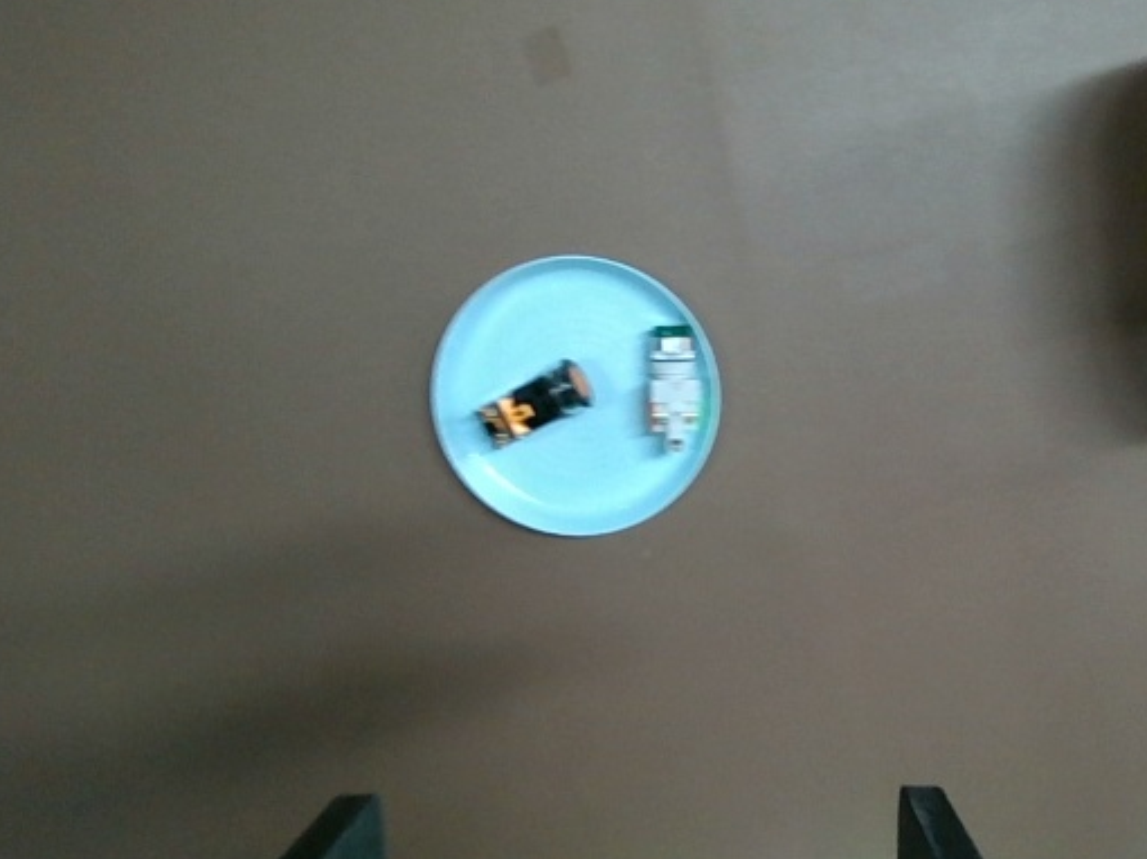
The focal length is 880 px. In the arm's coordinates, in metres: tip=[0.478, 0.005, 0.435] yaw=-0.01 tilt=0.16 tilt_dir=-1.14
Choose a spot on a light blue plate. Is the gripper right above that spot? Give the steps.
Light blue plate: pixel (565, 507)
Spot straight below the gripper: (640, 420)
Gap right in the picture: about -0.053 m
Gap up in the picture: about -0.059 m
Picture right, in the arm's axes = (cos(yaw), sin(yaw)) = (cos(-0.01), sin(-0.01)) = (1.000, -0.010)
Picture up, in the arm's axes = (-sin(yaw), cos(yaw)) = (0.010, 1.000)
Move = gap right * picture right + gap up * picture up = -0.053 * (1.000, -0.010) + (-0.059) * (0.010, 1.000) = (-0.054, -0.058) m
Goal = tip + move = (0.478, 0.005) + (-0.054, -0.058) = (0.424, -0.053) m
Distance to move = sqrt((-0.054)^2 + (-0.058)^2) = 0.079 m
Lined up (within 0.02 m)? 0.079 >= 0.02, so no
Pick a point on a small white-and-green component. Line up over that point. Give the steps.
Small white-and-green component: pixel (675, 385)
Spot straight below the gripper: (640, 420)
Gap right in the picture: about 0.024 m
Gap up in the picture: about 0.026 m
Picture right, in the arm's axes = (cos(yaw), sin(yaw)) = (cos(-0.01), sin(-0.01)) = (1.000, -0.010)
Picture up, in the arm's axes = (-sin(yaw), cos(yaw)) = (0.010, 1.000)
Move = gap right * picture right + gap up * picture up = 0.024 * (1.000, -0.010) + 0.026 * (0.010, 1.000) = (0.024, 0.026) m
Goal = tip + move = (0.478, 0.005) + (0.024, 0.026) = (0.502, 0.031) m
Distance to move = sqrt(0.024^2 + 0.026^2) = 0.035 m
Already lined up (within 0.02 m)? 0.035 >= 0.02, so no
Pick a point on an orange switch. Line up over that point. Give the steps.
Orange switch: pixel (536, 405)
Spot straight below the gripper: (640, 420)
Gap right in the picture: about -0.065 m
Gap up in the picture: about 0.016 m
Picture right, in the arm's axes = (cos(yaw), sin(yaw)) = (cos(-0.01), sin(-0.01)) = (1.000, -0.010)
Picture up, in the arm's axes = (-sin(yaw), cos(yaw)) = (0.010, 1.000)
Move = gap right * picture right + gap up * picture up = -0.065 * (1.000, -0.010) + 0.016 * (0.010, 1.000) = (-0.065, 0.017) m
Goal = tip + move = (0.478, 0.005) + (-0.065, 0.017) = (0.413, 0.022) m
Distance to move = sqrt((-0.065)^2 + 0.017^2) = 0.067 m
Already lined up (within 0.02 m)? 0.067 >= 0.02, so no
